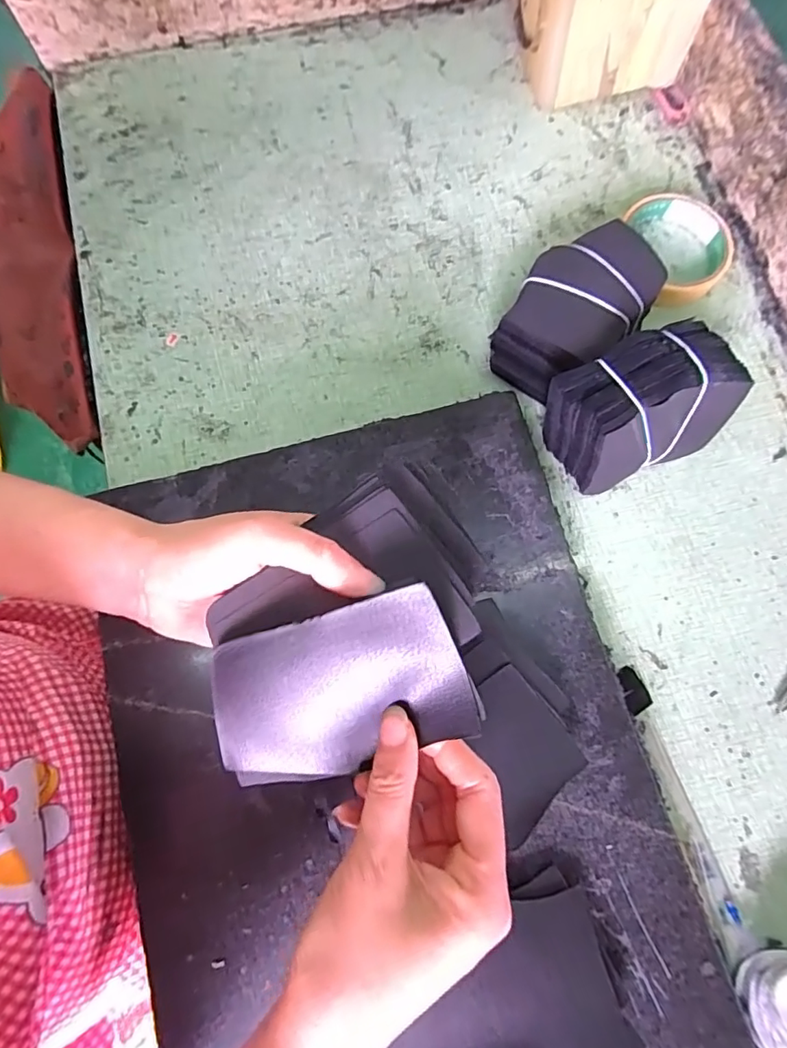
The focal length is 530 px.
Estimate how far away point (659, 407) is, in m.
0.326
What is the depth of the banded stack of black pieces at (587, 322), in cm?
37.9
